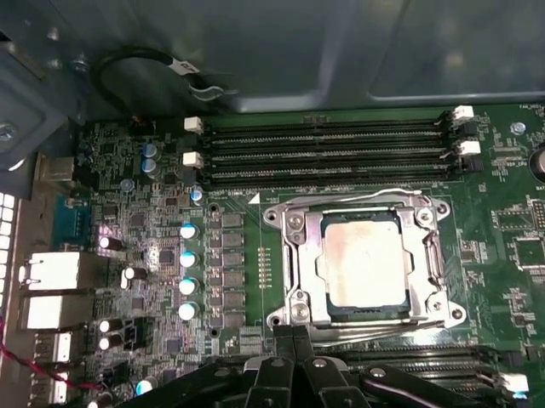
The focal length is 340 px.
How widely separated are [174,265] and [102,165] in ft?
0.241

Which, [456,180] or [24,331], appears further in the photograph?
[456,180]

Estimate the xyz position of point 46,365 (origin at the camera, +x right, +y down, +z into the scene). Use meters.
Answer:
(-0.106, 0.075, 0.158)

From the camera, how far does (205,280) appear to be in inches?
7.08

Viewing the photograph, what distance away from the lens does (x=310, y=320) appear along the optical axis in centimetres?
17.0

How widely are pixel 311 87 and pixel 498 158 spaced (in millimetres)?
116

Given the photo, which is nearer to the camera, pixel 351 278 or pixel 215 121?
pixel 351 278

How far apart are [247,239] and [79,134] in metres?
0.118

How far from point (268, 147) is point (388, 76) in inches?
2.88

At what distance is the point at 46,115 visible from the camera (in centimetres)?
13.9

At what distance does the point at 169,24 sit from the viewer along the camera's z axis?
0.444 feet

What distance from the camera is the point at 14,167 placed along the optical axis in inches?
5.83

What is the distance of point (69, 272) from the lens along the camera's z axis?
0.154 meters

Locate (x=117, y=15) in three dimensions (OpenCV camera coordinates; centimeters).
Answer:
(-5.9, -7.4, 12.9)

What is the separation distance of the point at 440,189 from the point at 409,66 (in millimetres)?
70

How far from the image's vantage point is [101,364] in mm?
170

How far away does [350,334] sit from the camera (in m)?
0.172

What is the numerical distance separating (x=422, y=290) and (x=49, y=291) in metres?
0.180

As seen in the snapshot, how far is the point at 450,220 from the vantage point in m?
0.185

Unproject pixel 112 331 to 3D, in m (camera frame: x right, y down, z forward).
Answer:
(-0.079, 0.063, 0.168)
